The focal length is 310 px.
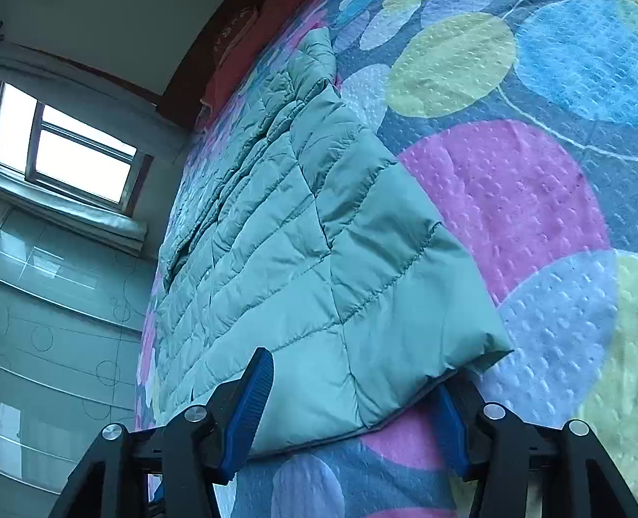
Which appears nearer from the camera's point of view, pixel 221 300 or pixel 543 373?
pixel 543 373

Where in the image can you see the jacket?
[292, 251]

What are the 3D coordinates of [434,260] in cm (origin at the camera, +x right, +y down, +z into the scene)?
(4.3, 0.0, 10.8)

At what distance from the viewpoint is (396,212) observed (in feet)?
0.41

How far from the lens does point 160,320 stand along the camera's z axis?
440 millimetres

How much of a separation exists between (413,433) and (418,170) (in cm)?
12.5

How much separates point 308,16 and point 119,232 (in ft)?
7.30

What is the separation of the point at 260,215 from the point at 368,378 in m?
0.18

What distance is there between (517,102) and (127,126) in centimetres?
202.2

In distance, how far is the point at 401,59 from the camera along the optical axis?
198mm

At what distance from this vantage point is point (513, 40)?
4.63 inches

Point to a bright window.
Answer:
(68, 142)

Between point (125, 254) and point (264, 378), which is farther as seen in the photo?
point (125, 254)

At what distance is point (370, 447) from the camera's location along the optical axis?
10.5 centimetres

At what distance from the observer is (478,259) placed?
107 mm

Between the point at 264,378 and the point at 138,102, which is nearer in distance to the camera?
the point at 264,378

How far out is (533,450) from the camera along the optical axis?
0.05 metres

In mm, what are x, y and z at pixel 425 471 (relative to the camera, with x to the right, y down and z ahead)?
(36, 75, 84)

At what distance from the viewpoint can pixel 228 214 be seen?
0.32m
